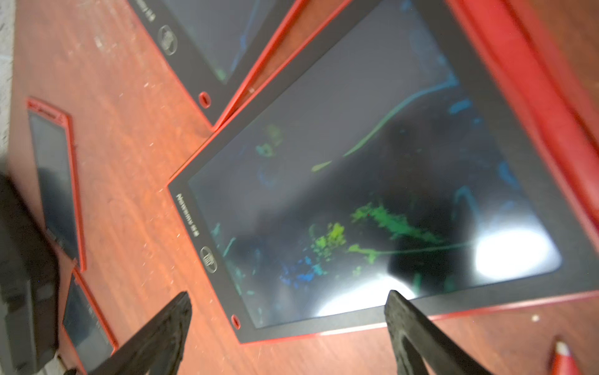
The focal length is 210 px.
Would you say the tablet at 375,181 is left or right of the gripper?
right

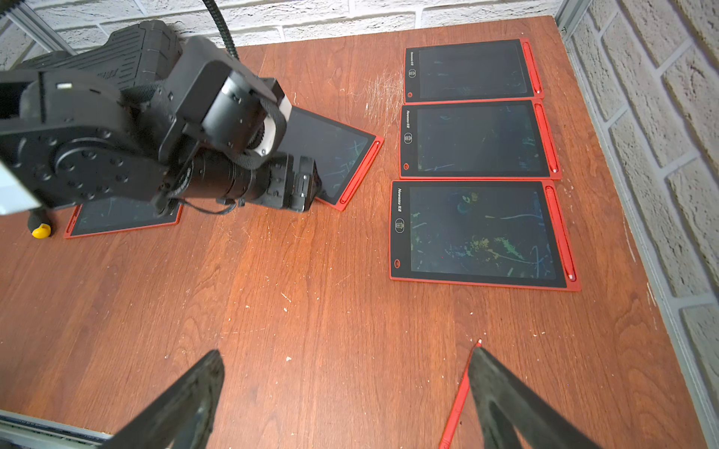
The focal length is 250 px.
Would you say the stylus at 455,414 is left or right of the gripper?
right

